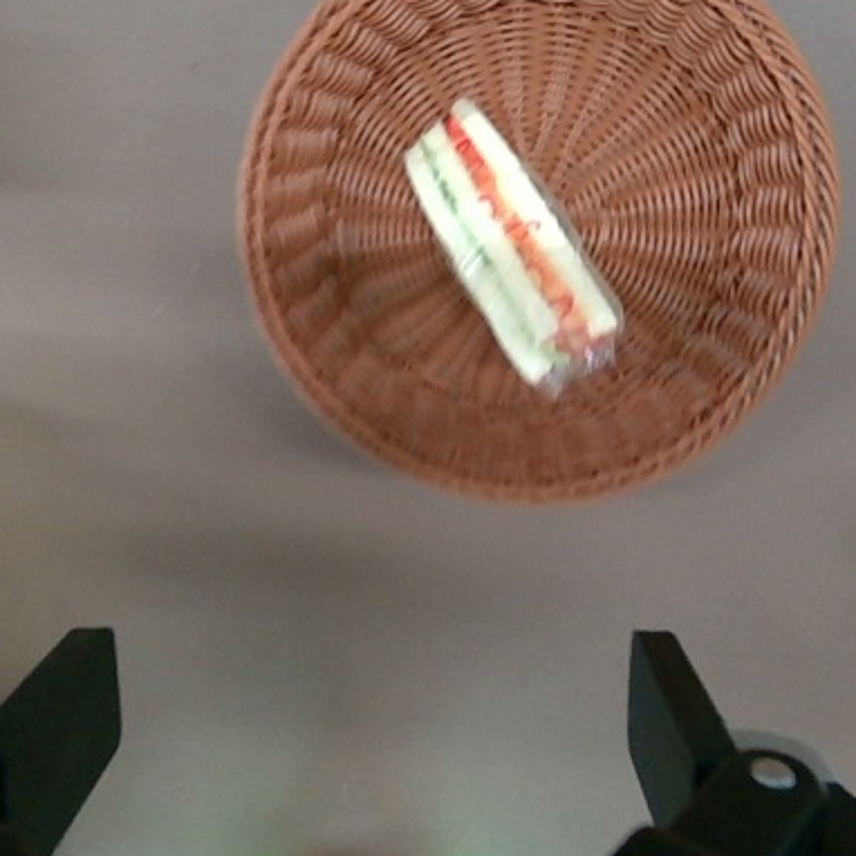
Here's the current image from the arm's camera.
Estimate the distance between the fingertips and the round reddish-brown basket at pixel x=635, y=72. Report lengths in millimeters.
Around 361 mm.
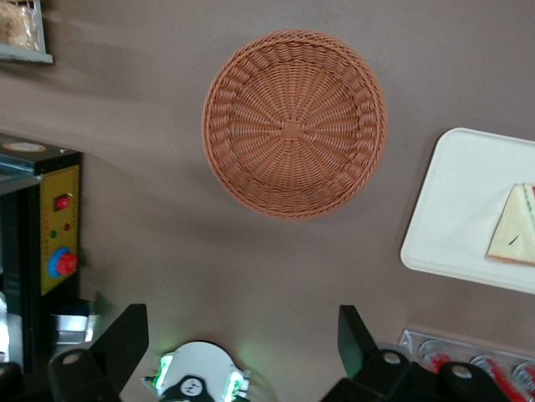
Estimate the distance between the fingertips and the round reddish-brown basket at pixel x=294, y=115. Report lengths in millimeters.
Around 440 mm.
